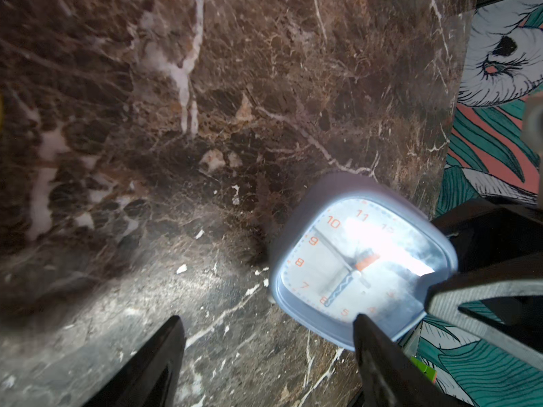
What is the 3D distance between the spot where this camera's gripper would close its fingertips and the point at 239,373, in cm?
11.2

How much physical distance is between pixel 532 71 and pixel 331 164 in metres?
0.62

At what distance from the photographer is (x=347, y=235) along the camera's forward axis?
0.410ft

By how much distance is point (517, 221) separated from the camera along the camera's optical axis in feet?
0.49

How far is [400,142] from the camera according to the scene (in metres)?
0.33

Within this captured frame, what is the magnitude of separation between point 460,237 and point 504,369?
668mm

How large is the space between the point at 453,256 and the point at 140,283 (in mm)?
163

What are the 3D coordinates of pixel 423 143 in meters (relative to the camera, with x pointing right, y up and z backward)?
(0.264, 0.098, -0.402)

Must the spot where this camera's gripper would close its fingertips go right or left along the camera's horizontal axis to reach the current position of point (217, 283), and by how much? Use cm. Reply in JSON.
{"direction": "left", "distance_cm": 3.3}

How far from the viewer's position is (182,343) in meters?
0.10

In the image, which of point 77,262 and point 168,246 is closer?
point 77,262

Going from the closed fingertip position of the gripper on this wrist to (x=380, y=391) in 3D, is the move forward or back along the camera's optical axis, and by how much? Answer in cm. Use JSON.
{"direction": "back", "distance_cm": 1.7}

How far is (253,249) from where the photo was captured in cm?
16.4

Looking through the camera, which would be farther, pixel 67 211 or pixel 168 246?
pixel 168 246

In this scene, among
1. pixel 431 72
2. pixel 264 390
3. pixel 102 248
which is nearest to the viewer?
pixel 102 248

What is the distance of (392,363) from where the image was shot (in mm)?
71

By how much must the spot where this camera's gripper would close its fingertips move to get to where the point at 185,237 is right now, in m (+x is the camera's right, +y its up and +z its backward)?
(-0.046, 0.031, -0.030)

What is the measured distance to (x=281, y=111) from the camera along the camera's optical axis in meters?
0.16

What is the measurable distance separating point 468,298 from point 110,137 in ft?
0.61

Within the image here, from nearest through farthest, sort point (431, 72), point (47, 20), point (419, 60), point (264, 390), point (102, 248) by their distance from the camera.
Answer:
point (47, 20)
point (102, 248)
point (264, 390)
point (419, 60)
point (431, 72)

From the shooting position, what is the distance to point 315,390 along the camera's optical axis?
0.900 ft

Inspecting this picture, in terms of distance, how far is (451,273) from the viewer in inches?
4.98

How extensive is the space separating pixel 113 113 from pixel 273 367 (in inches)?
8.58

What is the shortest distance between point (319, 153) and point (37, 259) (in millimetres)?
183

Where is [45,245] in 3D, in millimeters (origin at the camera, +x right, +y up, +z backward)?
(-88, -15, -87)

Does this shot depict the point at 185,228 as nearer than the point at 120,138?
No

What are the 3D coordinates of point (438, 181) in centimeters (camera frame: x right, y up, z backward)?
(38.2, 4.8, -53.0)
